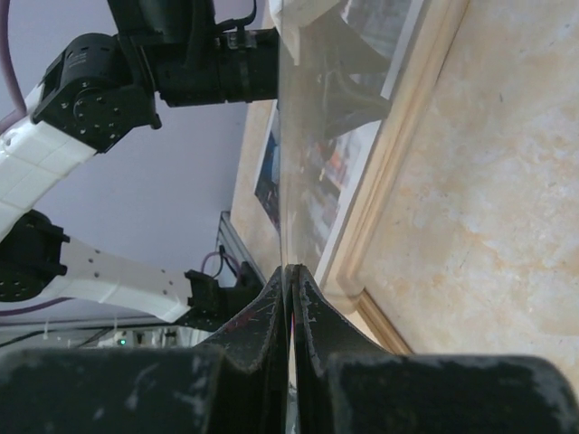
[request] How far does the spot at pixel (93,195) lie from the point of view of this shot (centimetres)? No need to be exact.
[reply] Approximately 82 cm
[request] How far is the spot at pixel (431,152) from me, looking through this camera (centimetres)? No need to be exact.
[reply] Approximately 34 cm
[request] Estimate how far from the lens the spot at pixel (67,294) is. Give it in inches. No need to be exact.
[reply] Approximately 19 in
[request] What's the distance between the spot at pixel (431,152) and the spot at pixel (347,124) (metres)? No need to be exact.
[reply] Approximately 0.08 m
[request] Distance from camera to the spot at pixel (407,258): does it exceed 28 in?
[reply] No
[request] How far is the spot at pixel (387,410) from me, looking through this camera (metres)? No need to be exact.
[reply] Approximately 0.03 m
